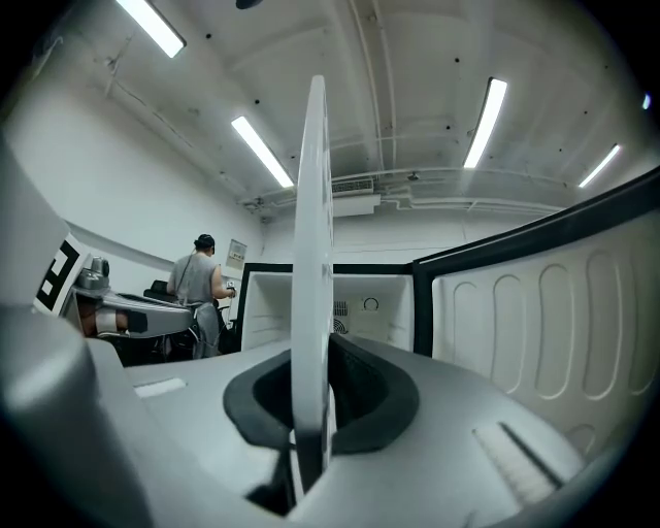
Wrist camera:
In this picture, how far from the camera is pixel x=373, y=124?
Depth: 170.7 cm.

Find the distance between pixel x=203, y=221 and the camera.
Its depth is about 223.9 cm.

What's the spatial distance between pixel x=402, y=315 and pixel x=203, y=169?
approx 345.2 cm

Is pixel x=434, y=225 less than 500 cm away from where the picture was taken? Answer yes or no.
Yes.

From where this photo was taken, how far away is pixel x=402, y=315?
31.2 cm.

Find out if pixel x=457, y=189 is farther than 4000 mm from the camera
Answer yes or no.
No.

